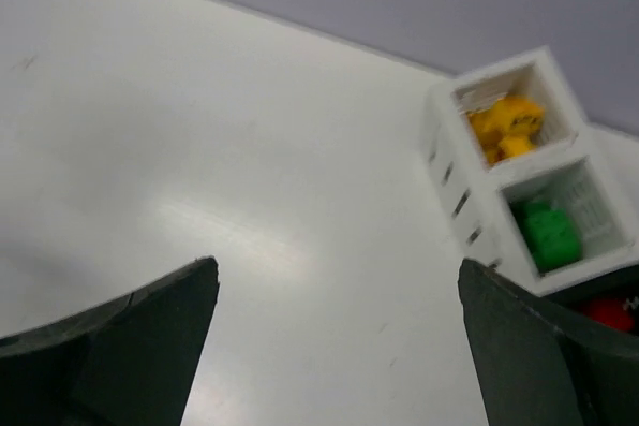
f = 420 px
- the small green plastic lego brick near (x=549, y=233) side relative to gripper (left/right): Right
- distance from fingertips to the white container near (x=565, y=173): 11.0 inches
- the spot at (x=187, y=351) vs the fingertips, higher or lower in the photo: Lower
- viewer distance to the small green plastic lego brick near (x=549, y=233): 14.6 inches
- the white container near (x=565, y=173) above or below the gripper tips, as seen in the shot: Above
